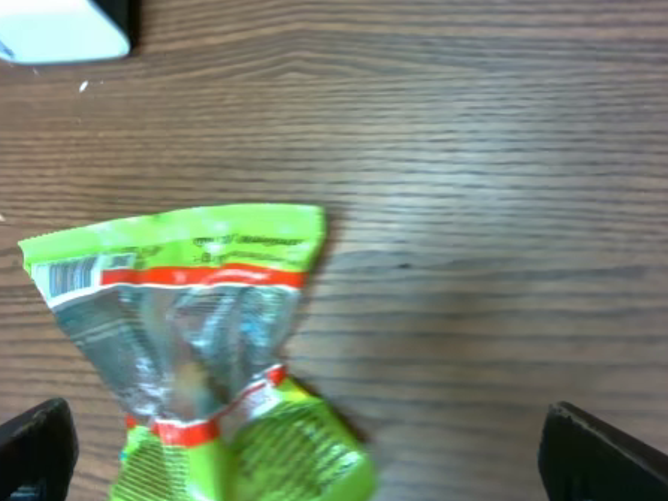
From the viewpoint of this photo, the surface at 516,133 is 20.8 cm away.
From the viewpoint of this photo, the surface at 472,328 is 21.2 cm away.
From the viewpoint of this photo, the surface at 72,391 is 25.4 cm away.
